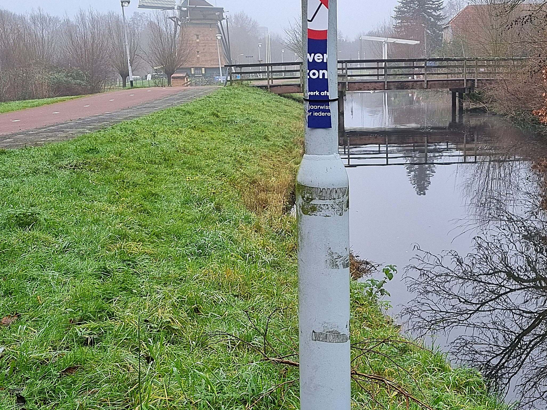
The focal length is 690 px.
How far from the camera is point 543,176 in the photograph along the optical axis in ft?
51.5

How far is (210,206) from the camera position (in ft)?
29.9

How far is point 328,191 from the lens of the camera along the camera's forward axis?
1886 millimetres

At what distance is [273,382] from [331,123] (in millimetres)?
2351

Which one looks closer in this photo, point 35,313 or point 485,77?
point 35,313

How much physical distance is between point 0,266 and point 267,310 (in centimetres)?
216

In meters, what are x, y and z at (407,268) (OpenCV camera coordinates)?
(1.81, 0.86, 9.16)

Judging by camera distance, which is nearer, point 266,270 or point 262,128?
point 266,270

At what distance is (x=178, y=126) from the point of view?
51.3ft

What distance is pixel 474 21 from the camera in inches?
1760

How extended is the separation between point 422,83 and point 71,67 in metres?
22.1

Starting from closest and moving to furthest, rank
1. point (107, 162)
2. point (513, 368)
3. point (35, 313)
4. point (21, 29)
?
point (35, 313) < point (513, 368) < point (107, 162) < point (21, 29)

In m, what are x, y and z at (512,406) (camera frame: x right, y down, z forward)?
(1.90, 1.61, 5.25)

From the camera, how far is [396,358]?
17.6ft

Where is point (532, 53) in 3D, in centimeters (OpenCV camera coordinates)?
(845, -497, 2189)

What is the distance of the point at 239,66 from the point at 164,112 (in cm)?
1843

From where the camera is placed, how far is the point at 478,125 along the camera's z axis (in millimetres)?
30175

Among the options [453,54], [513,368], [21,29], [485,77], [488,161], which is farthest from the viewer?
[21,29]

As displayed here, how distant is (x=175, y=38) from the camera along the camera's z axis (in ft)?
202

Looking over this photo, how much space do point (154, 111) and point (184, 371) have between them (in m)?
15.8

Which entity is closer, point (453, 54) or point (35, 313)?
point (35, 313)

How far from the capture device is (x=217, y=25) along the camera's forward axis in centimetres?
7605

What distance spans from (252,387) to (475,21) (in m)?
43.1
